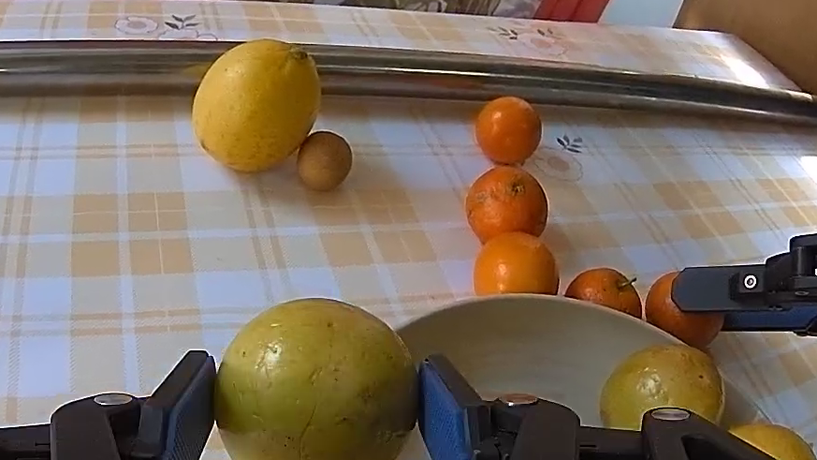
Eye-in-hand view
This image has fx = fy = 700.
For this photo, is the greenish-yellow fruit seen at (317,390) or the large lemon seen at (255,107) closer to the camera? The greenish-yellow fruit.
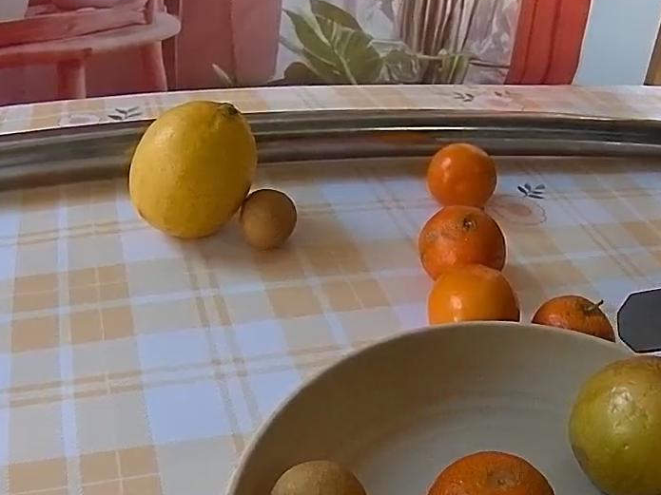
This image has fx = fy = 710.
For this photo, is the large lemon seen at (193,161) or the long metal pole closer to the camera? The large lemon.
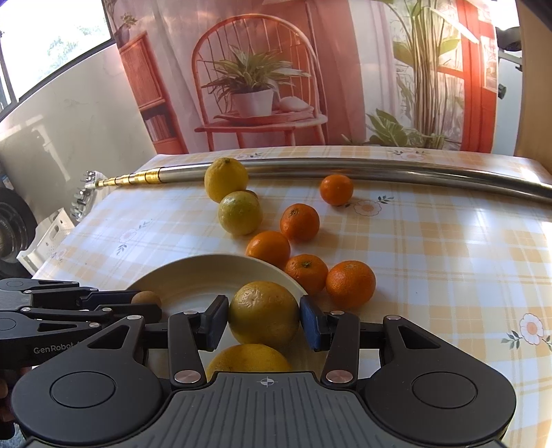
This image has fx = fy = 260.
For this photo, is the orange seen at (351,280) or the yellow fruit seen at (227,176) closer to the camera? The orange.
